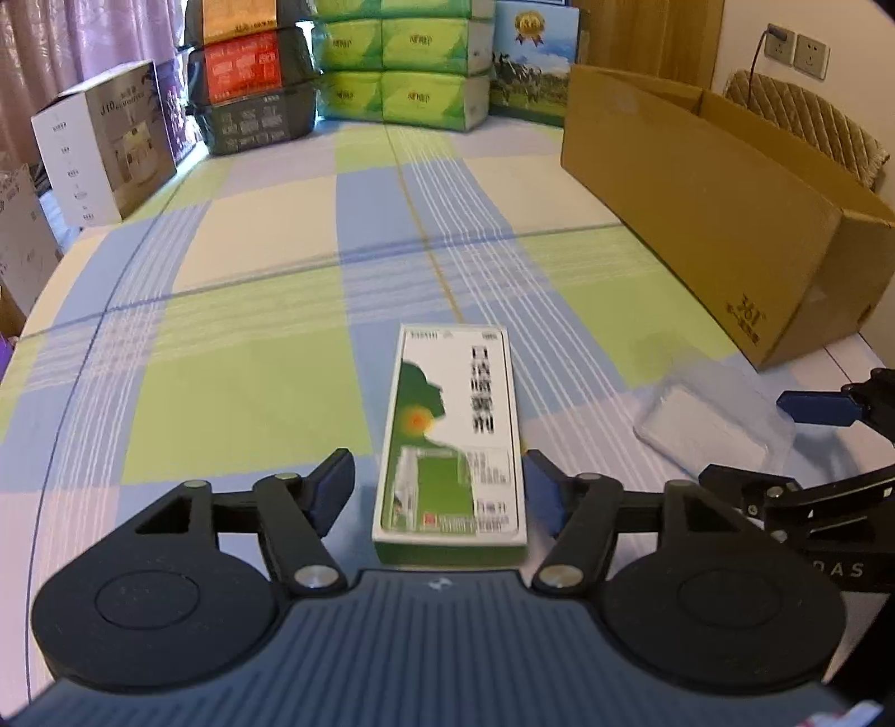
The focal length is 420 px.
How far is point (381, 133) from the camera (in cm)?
51.8
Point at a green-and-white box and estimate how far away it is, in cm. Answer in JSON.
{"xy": [455, 441], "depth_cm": 15.7}
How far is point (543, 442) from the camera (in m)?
0.199
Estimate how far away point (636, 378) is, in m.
0.228
